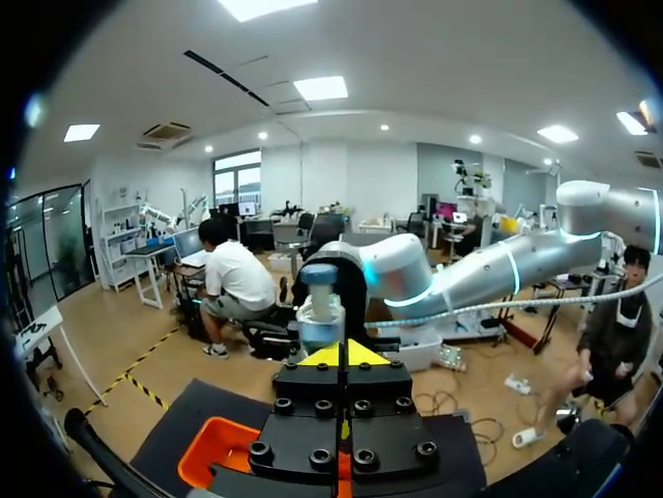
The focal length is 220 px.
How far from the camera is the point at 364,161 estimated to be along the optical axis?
4508 mm

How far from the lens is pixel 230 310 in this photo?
4.558 ft

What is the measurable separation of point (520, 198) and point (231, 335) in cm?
651.1

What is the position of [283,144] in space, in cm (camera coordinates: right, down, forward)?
(-140.2, -272.4, 459.3)

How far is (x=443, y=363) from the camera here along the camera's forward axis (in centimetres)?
141.4

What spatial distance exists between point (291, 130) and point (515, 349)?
4675mm

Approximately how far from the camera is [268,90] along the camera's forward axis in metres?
2.038

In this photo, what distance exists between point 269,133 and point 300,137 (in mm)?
746

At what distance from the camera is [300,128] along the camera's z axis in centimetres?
351.3

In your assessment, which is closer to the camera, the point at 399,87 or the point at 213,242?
the point at 213,242

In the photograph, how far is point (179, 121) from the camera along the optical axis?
2.166 meters

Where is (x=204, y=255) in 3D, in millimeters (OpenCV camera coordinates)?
(-1187, -32, 1633)

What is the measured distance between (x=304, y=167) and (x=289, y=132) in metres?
1.063

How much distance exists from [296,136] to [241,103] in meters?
1.865

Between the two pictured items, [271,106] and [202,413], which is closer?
[202,413]

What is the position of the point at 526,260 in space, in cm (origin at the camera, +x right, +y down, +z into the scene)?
(31.4, 0.2, 27.7)

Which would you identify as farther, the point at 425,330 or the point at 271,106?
the point at 271,106

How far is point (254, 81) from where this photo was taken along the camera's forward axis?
173.7 cm

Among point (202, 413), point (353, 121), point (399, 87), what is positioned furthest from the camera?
point (353, 121)

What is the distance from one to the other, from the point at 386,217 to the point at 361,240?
5.270 ft

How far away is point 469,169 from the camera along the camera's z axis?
1597 millimetres

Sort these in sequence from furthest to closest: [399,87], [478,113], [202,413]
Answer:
[478,113]
[399,87]
[202,413]

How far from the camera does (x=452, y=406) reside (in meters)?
1.054
